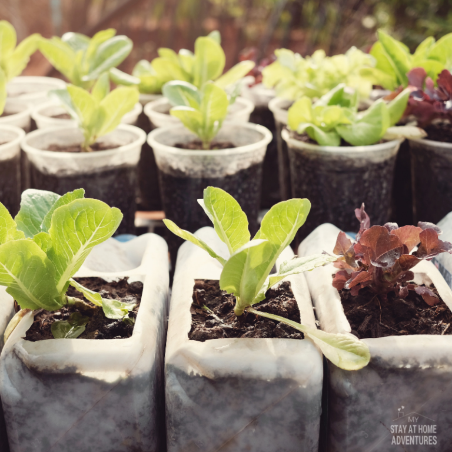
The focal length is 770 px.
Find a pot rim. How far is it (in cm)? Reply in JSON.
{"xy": [82, 155], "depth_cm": 59.5}
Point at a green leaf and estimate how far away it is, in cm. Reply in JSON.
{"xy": [330, 343], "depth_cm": 42.0}
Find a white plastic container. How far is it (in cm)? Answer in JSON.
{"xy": [88, 166], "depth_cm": 60.2}
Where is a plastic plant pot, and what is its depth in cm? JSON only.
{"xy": [208, 173], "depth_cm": 60.3}
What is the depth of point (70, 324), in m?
0.449
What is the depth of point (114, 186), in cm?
61.7
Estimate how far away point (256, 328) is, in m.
0.445
